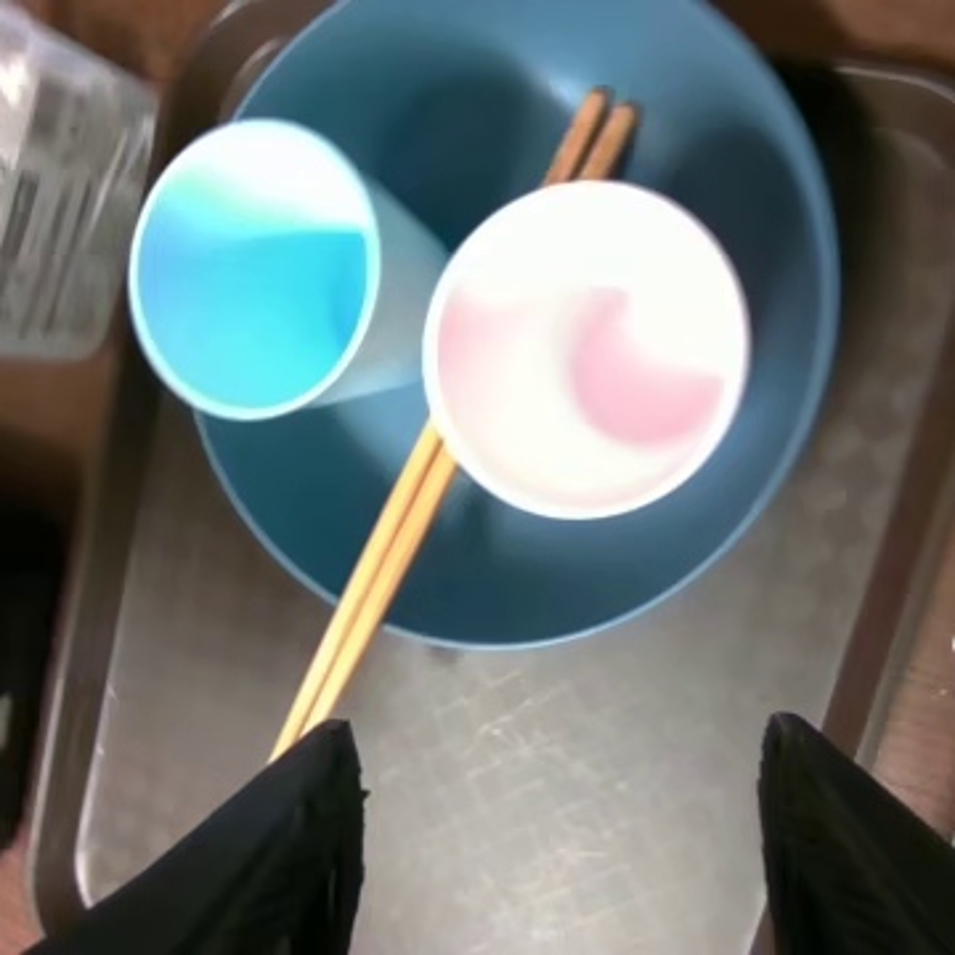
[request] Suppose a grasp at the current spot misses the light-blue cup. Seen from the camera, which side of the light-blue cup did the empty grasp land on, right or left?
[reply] right
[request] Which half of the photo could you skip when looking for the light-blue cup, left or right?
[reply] right
